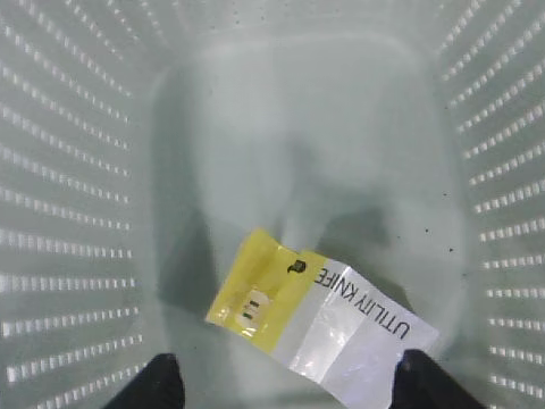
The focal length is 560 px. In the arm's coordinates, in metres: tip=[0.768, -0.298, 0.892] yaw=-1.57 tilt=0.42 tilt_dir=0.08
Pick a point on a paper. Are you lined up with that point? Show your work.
Paper: at (320, 324)
Going straight down, the gripper lands at: (288, 324)
Offset right in the picture: about 0.011 m
Offset up in the picture: about 0.000 m
Picture right, in the arm's axes = (cos(yaw), sin(yaw)) = (cos(-1.57), sin(-1.57)) = (0.001, -1.000)
Picture up, in the arm's axes = (-sin(yaw), cos(yaw)) = (1.000, 0.001)
Move = offset right * picture right + offset up * picture up = 0.011 * (0.001, -1.000) + 0.000 * (1.000, 0.001) = (0.000, -0.011) m
Target = tip + move = (0.768, -0.298) + (0.000, -0.011) = (0.768, -0.309) m
Length of the move = sqrt(0.000^2 + (-0.011)^2) = 0.011 m
Lined up (within 0.02 m)? 0.011 < 0.02, so yes
